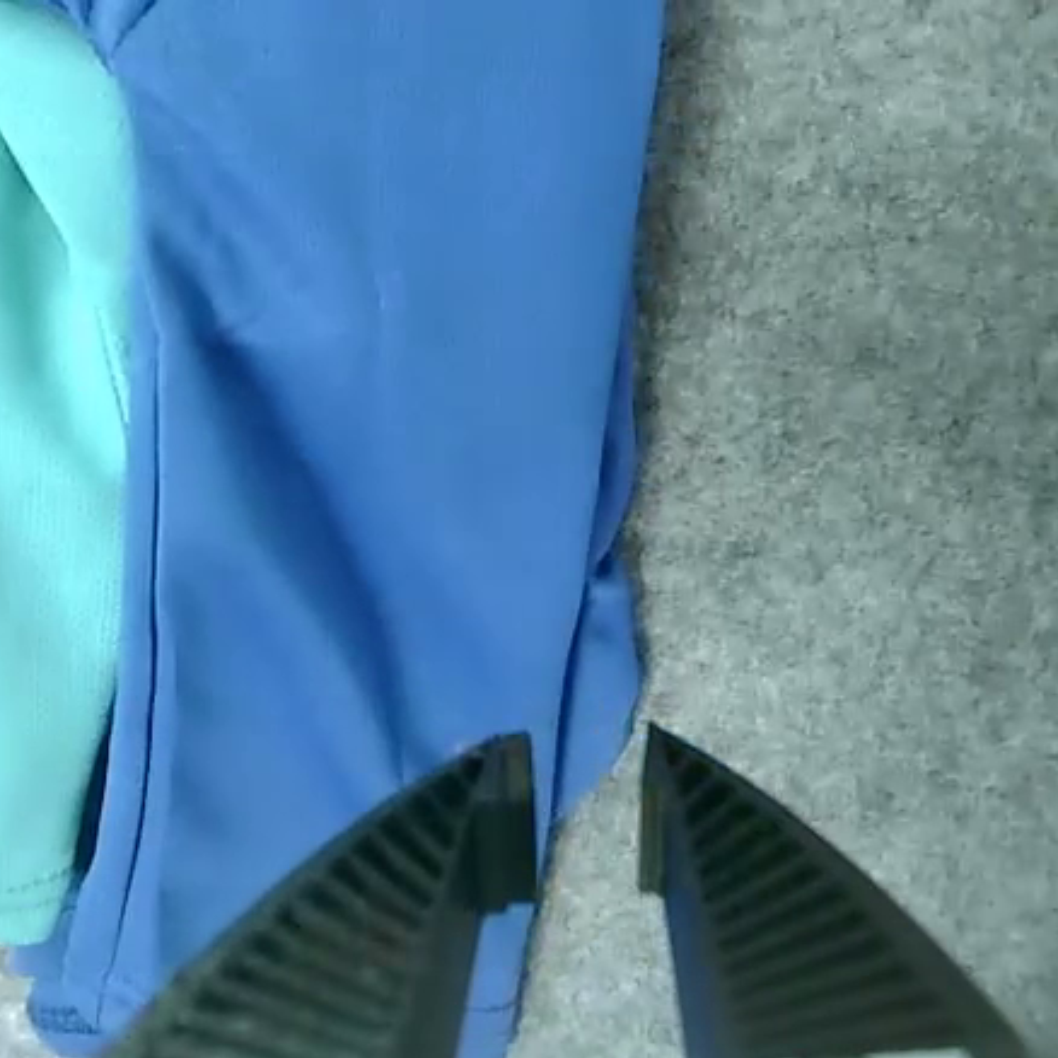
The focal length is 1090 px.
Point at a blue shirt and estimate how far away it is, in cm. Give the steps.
Pixel: (382, 436)
Opposite edges: (126, 518), (616, 534)
Size in pixels = √((616 − 126)² + (534 − 518)²) = 490 px
Physical size ≈ 8.9 cm
Depth = focal length × physical size ÷ size in pixels = 1090 × 8.9 ÷ 490 = 19.8 cm
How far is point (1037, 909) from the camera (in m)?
0.249
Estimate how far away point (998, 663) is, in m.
0.240
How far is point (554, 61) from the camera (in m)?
0.173
